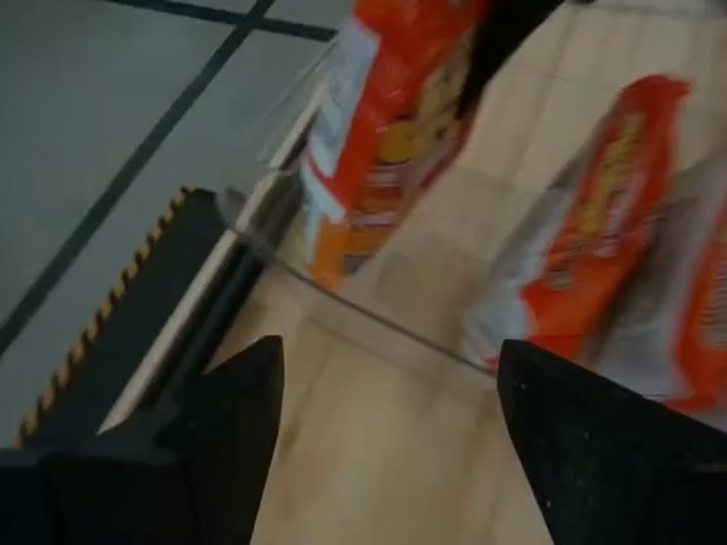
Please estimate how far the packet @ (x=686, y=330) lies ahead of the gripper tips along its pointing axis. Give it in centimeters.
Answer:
4.9
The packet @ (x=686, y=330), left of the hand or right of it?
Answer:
right
